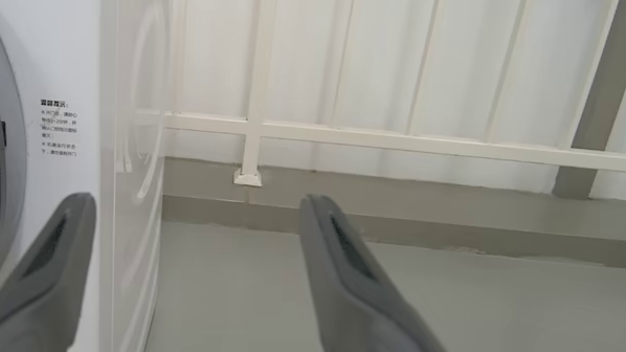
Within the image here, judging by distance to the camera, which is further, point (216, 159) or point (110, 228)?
point (216, 159)

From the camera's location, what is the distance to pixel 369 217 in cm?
124.0

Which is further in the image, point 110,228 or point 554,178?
point 554,178

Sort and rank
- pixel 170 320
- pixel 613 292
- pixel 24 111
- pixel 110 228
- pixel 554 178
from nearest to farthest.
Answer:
pixel 24 111
pixel 110 228
pixel 170 320
pixel 613 292
pixel 554 178

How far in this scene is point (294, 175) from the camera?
4.463 ft

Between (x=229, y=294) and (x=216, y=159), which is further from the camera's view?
(x=216, y=159)

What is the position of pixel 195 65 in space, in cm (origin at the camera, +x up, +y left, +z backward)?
(26.3, 27.5, -119.7)

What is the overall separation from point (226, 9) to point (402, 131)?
52.6cm

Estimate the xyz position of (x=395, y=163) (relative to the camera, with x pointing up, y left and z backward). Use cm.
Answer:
(3.4, -20.4, -142.3)

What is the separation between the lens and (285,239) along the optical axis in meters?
1.189

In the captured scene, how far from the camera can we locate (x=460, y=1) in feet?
4.106

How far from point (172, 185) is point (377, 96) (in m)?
0.542

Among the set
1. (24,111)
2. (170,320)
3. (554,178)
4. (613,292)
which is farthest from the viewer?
(554,178)

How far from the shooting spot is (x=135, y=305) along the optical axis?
24.77 inches

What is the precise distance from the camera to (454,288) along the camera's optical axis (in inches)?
45.13

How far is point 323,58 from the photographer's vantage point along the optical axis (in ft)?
4.143

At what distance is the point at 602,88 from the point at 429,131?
390mm

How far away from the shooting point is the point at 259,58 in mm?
1120

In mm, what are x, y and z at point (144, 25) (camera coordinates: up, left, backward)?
(148, 162, -478)

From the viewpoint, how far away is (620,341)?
1.069 metres

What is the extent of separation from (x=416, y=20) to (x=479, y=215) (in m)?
0.471

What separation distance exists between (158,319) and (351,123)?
2.274 feet

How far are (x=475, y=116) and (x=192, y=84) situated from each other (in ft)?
2.262
